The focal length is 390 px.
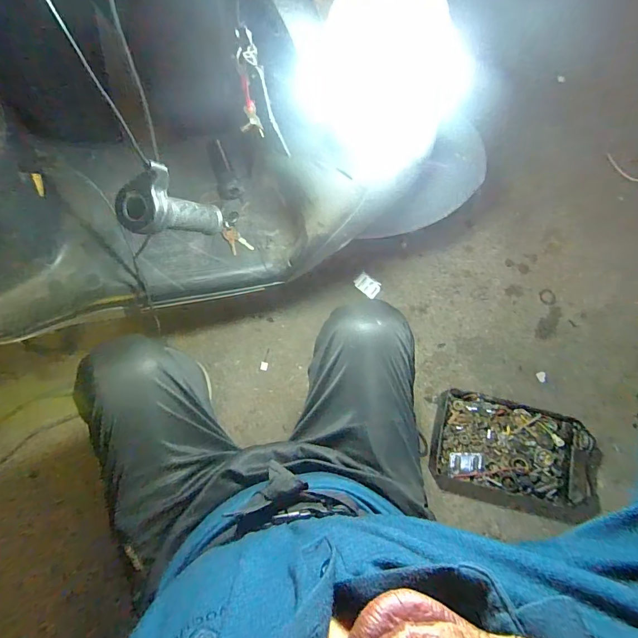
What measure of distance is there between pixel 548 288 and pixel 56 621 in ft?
4.779

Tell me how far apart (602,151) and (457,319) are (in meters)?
0.552

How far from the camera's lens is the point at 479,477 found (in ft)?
2.999

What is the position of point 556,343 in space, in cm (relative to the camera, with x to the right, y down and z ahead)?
(62.9, 6.4, 102.5)

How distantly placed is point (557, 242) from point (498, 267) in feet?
0.595

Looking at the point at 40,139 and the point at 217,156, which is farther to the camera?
the point at 217,156

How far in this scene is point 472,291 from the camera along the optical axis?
1.069 metres

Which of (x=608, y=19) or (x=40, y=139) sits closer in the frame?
(x=40, y=139)

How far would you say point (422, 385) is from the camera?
101.1cm

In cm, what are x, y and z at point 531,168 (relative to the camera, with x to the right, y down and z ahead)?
(60.2, -42.5, 109.4)

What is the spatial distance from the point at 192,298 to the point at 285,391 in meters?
0.364

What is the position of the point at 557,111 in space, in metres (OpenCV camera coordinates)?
(0.643, -0.560, 1.043)

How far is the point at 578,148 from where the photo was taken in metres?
1.020

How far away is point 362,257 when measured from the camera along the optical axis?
1.074 metres

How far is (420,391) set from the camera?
100.6 cm

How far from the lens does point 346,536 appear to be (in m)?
0.305

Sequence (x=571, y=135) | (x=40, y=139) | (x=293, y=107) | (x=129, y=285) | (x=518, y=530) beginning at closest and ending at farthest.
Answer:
1. (x=293, y=107)
2. (x=40, y=139)
3. (x=129, y=285)
4. (x=518, y=530)
5. (x=571, y=135)

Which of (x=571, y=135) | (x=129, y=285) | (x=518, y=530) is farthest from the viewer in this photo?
(x=571, y=135)

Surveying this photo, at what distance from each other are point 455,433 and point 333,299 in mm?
459

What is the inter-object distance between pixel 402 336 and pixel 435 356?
49.9 cm

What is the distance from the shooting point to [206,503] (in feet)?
1.625

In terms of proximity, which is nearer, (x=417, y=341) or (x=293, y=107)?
(x=293, y=107)

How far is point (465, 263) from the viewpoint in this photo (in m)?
1.088
